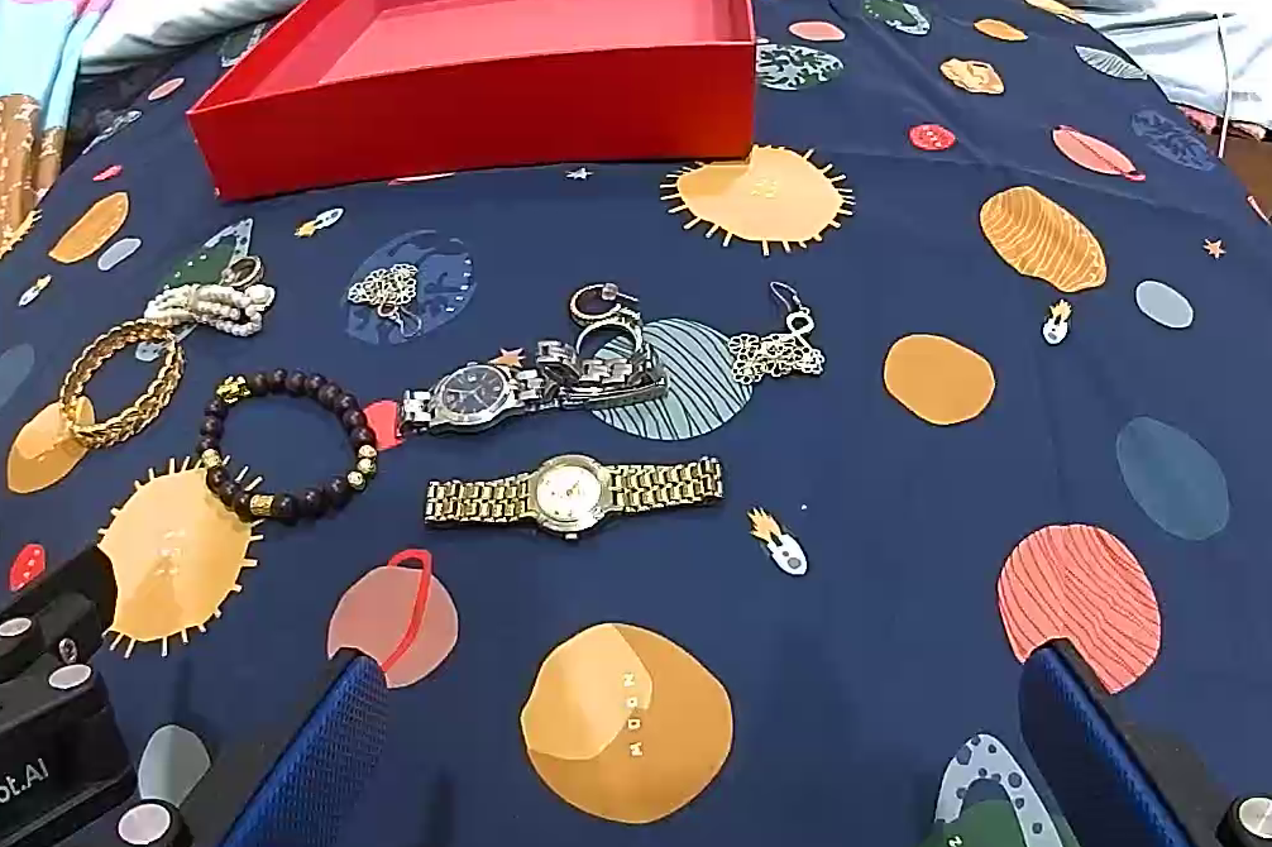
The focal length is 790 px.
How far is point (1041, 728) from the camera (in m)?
0.105
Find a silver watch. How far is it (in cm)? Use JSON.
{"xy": [500, 389], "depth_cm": 21.9}
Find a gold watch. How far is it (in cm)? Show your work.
Position in the image: (575, 491)
Edge pixels: (426, 496), (721, 496)
Span in the image = 721 - 426 = 295 px
True span ≈ 7.8 cm
Depth = focal length · true span / span in the image = 790 · 7.8 / 295 = 20.9 cm
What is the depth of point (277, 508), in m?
0.196
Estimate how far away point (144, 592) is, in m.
0.182
